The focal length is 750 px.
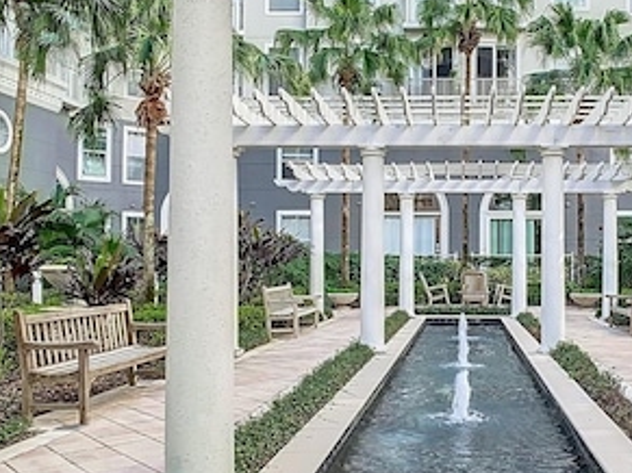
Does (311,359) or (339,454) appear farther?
(311,359)

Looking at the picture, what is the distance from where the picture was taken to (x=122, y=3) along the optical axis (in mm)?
13088

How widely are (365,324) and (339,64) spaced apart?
9378 mm

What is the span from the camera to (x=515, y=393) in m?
8.40

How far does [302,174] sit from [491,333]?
498 centimetres

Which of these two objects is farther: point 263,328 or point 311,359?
point 263,328

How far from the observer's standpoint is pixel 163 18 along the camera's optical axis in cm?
1301

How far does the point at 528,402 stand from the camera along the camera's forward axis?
7868 millimetres

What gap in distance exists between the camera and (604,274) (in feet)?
51.1

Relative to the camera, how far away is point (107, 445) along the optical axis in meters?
6.09

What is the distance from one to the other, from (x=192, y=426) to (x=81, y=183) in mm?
18939

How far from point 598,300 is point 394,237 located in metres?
7.95

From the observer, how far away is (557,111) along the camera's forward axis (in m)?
10.0

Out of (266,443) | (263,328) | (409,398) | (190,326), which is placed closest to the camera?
(190,326)

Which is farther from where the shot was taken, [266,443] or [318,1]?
[318,1]

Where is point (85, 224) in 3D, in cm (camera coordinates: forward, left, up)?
(1610, 440, 19)

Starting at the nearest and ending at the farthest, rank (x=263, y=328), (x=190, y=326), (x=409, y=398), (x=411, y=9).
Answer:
(x=190, y=326), (x=409, y=398), (x=263, y=328), (x=411, y=9)

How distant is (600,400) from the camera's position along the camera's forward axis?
22.4 ft

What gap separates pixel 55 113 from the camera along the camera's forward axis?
21.0 metres

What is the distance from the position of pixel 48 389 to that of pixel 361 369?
343cm

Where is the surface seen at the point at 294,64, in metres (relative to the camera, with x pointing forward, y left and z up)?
(17.94, 0.39, 3.94)

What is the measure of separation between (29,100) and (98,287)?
10.7m

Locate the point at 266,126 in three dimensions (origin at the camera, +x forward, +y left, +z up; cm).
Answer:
(1030, 59, 143)
